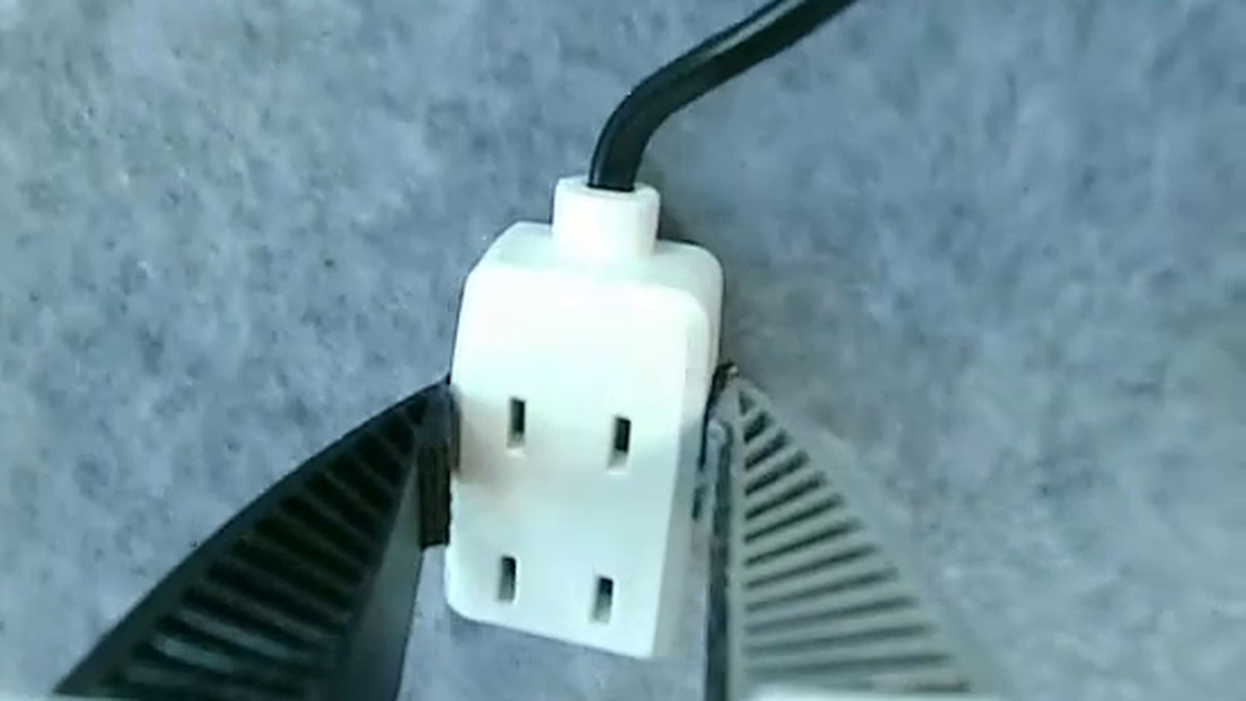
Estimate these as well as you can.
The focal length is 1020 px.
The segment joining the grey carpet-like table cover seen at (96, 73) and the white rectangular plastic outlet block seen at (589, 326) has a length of 8 cm.
